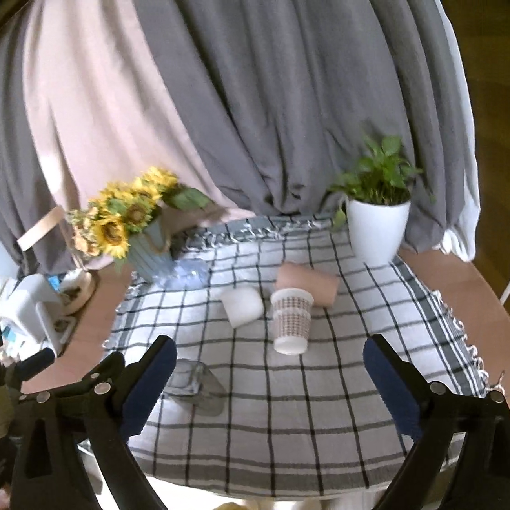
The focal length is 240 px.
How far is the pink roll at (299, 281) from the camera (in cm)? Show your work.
Actual size ~ 10.8 cm
Endpoints: (277, 274), (336, 294)
Size in pixels = sqrt((336 - 277)**2 + (294 - 274)**2) = 62 px
Distance from the camera = focal length * actual size / size in pixels = 240 * 10.8 / 62 = 41.8 cm
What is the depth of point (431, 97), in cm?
28.3
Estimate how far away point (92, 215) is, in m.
0.39
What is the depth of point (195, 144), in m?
0.56
